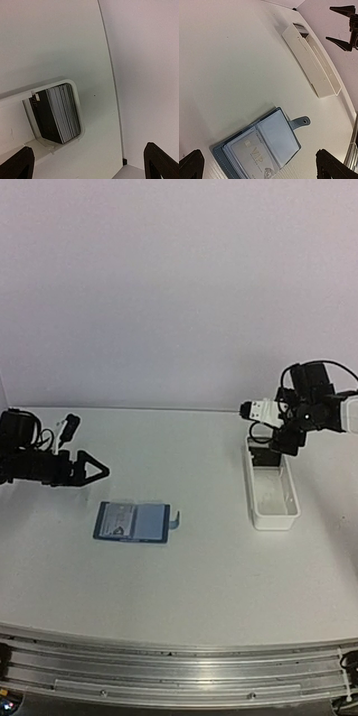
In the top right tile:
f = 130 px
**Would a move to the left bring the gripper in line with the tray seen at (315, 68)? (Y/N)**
N

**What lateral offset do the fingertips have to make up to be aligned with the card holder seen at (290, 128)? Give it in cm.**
6 cm right

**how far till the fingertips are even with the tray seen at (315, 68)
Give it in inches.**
12 in

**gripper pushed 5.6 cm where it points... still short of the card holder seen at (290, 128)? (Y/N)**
Y

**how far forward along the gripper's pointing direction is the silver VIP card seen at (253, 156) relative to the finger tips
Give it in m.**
0.07 m

